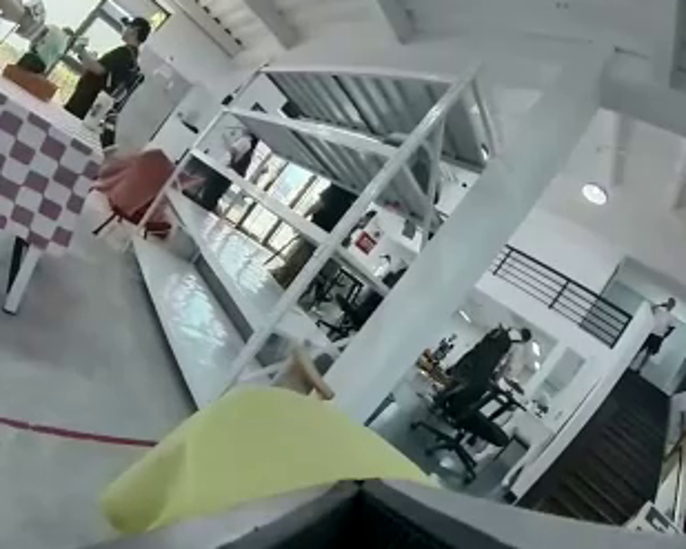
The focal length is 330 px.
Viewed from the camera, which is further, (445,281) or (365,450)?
(445,281)

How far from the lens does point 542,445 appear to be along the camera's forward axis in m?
2.694

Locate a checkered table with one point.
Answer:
[5,161]

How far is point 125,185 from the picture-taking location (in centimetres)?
256.4

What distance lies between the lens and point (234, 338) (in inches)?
89.55

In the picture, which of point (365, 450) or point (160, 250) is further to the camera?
point (160, 250)

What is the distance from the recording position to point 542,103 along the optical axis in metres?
1.568

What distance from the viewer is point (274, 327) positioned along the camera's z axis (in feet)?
4.199

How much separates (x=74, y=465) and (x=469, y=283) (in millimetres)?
1757

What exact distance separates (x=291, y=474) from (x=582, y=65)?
2351 millimetres

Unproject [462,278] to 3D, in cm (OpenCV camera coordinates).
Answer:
(55.7, 1.4, 151.0)

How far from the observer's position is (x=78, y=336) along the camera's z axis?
1396mm

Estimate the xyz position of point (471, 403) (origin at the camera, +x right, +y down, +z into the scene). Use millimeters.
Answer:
(979, 965, 2315)

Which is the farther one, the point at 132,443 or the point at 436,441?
the point at 436,441

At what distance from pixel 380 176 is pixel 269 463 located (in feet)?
3.675

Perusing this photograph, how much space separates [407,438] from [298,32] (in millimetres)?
4614

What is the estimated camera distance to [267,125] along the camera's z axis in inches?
87.88

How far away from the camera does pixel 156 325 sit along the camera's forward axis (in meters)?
2.055
